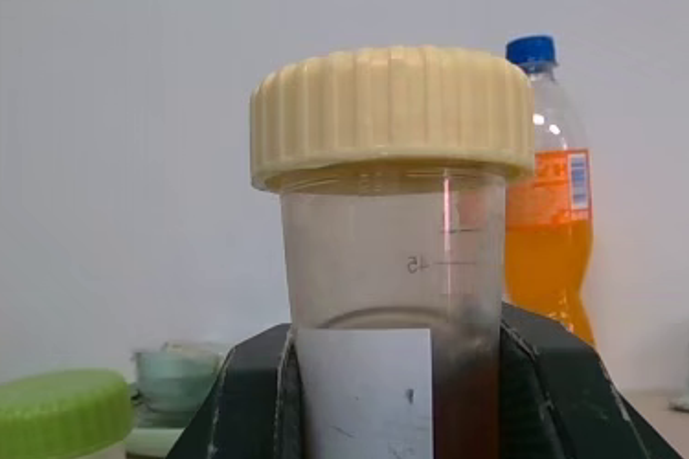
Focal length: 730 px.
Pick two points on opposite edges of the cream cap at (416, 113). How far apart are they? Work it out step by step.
Physical size ≈ 3.0 cm
Edge pixels: (253, 122), (530, 107)
Apparent size = √((530 − 253)² + (122 − 107)²) = 277 px
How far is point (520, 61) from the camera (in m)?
0.46
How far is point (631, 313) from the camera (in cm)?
52.2
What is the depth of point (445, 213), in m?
0.08
